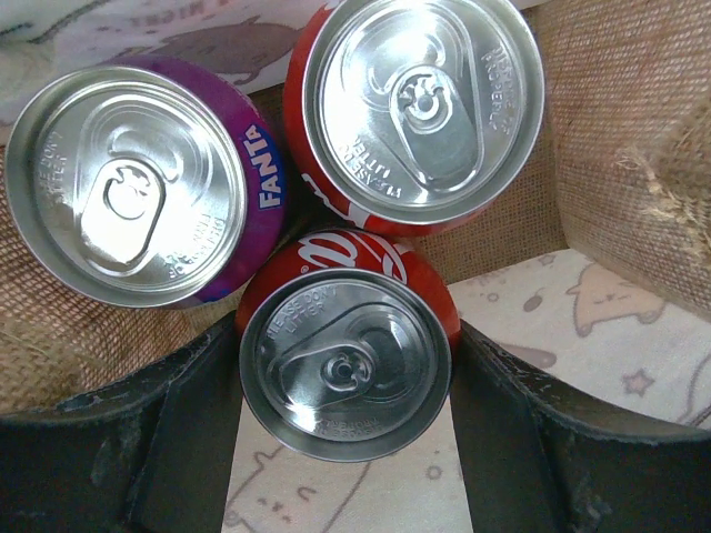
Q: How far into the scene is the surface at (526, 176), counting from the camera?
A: 0.210 metres.
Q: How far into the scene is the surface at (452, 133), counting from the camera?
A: 0.097 metres.
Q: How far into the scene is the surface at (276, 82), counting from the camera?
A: 0.179 metres.
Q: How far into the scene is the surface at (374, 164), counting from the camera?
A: 0.099 metres.
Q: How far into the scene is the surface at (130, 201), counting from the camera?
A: 0.097 metres.
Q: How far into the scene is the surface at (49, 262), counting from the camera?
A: 0.098 metres.
